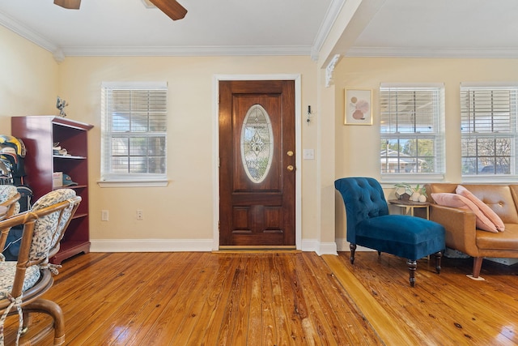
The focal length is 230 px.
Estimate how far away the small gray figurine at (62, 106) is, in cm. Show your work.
Endpoints: (62, 99), (60, 116)
Physical size: about 19.5 cm
Apparent size = sqrt((62 - 60)^2 + (116 - 99)^2) = 17 px
Distance from the camera = focal length * physical size / apparent size = 230 * 19.5 / 17 = 263.8 cm
